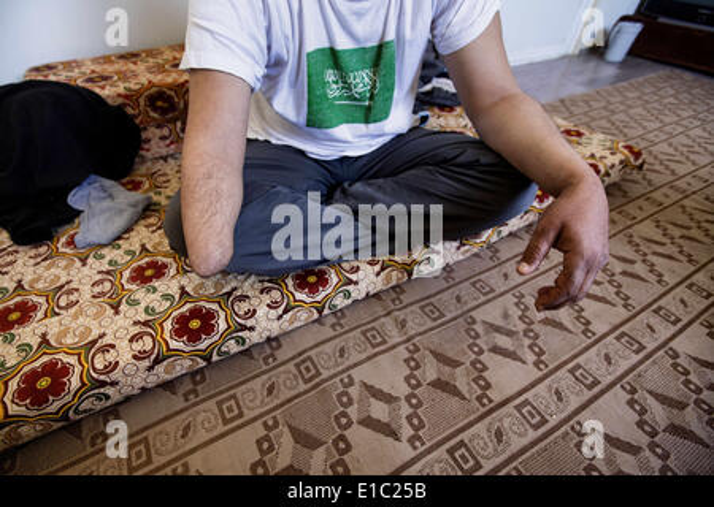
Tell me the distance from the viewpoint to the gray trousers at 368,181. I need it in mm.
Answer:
Roughly 812 mm.
